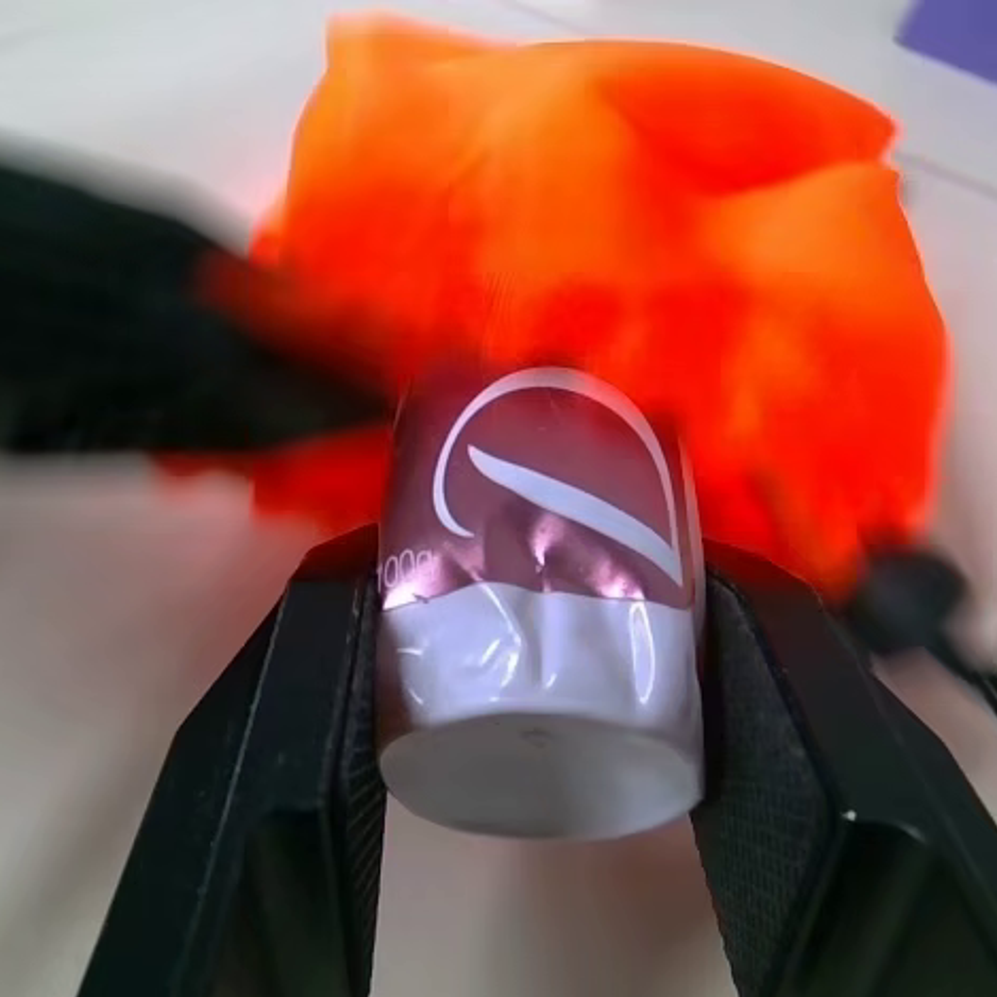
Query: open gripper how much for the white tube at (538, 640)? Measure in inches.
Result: 1.1
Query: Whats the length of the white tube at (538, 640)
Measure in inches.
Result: 1.7
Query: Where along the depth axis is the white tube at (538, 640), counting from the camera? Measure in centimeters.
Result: 6.6
